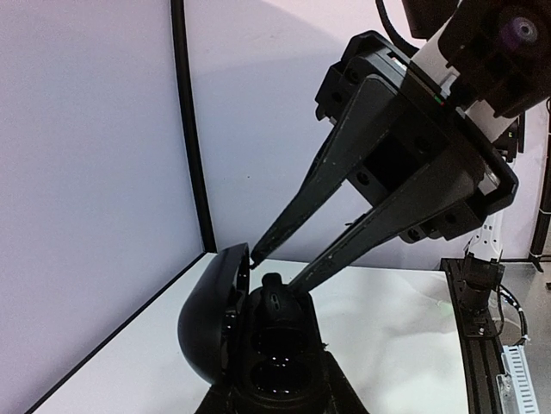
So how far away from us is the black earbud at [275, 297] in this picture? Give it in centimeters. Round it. 9 centimeters, roughly.
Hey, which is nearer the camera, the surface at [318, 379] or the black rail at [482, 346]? the surface at [318, 379]
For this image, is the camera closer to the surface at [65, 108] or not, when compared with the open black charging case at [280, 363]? No
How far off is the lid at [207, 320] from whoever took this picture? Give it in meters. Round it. I'd estimate 0.08 meters.
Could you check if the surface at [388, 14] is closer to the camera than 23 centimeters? No
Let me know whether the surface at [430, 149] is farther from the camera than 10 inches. No
